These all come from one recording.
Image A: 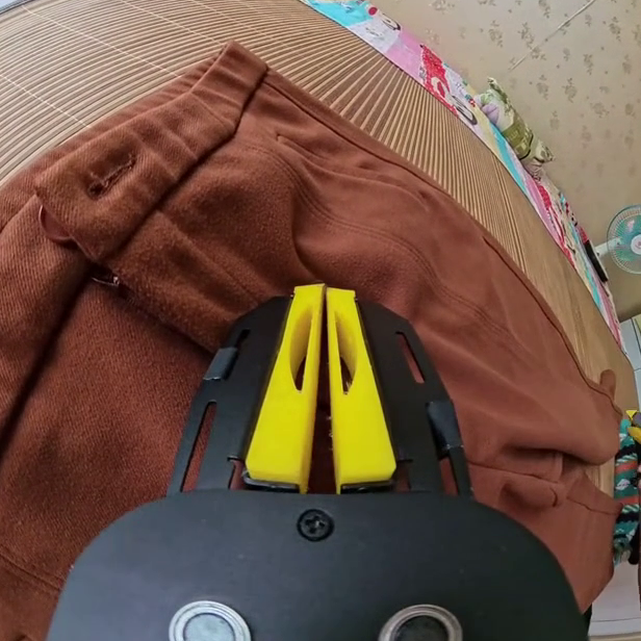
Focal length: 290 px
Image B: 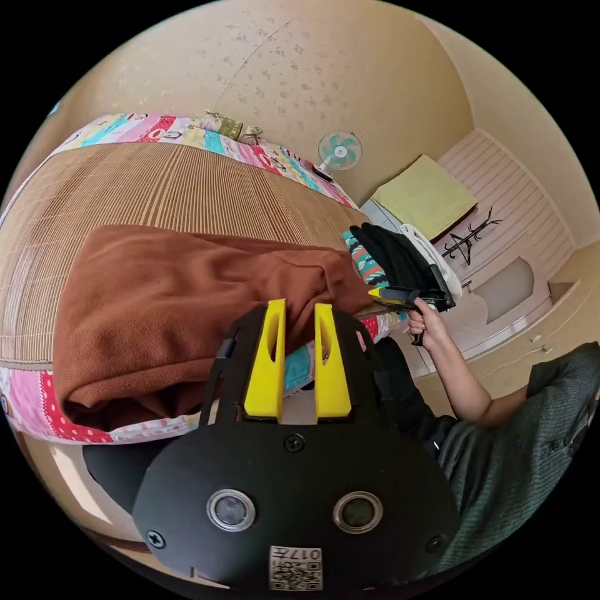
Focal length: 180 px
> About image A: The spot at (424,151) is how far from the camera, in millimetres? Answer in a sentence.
The depth of the spot at (424,151) is 375 millimetres.
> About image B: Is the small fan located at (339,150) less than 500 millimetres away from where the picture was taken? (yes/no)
no
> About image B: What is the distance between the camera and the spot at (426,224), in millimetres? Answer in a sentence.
Looking through the camera, the spot at (426,224) is about 1820 millimetres away.
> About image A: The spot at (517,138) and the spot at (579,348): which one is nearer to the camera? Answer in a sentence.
For the spot at (517,138) versus the spot at (579,348), closer to the camera is the spot at (579,348).
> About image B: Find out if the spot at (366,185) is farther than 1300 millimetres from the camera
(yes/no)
yes
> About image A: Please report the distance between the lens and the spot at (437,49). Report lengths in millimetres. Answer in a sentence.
The spot at (437,49) sits 956 millimetres from the camera.
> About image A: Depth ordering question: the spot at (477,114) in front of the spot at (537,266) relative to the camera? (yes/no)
no
